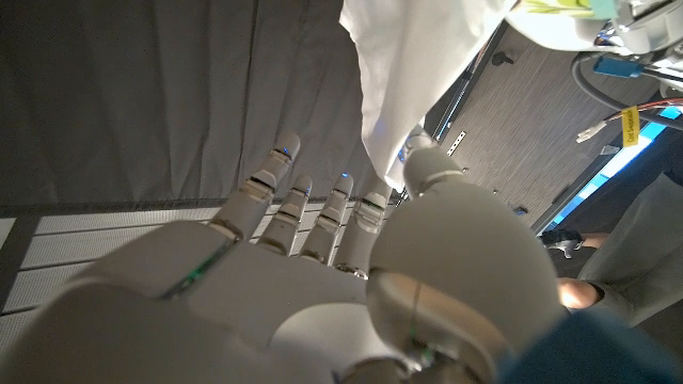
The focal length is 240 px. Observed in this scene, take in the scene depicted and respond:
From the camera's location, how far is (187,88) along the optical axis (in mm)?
521

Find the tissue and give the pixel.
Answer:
(416, 64)

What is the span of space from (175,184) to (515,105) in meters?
2.257

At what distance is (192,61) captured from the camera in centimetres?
49.9

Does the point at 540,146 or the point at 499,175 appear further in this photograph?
the point at 499,175

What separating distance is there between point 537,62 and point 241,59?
6.892 ft

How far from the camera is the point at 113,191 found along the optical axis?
568 millimetres

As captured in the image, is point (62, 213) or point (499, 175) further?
point (499, 175)

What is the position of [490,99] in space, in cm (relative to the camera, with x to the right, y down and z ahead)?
(122.6, -78.9, 202.1)

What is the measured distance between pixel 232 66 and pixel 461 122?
7.272 ft

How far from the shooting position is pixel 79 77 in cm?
43.5

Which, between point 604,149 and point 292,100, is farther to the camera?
point 604,149

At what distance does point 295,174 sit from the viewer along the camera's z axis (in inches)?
31.35

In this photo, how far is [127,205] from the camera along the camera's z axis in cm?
60.1

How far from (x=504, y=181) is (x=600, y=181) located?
0.545 meters

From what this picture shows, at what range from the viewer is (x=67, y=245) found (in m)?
0.585

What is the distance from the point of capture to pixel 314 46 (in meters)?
0.596

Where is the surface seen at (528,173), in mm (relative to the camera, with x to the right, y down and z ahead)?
(1396, -192, 1819)
